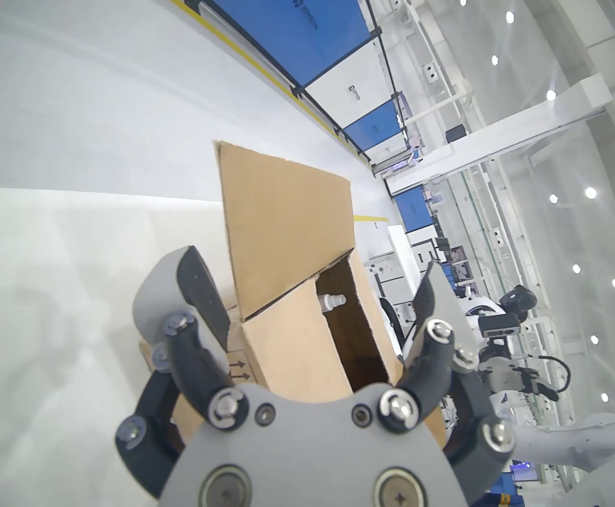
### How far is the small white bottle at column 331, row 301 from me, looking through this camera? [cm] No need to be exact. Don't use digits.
thirty-five centimetres

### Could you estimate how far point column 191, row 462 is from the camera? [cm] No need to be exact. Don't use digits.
five centimetres

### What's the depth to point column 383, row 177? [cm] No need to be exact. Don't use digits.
five hundred ninety-two centimetres

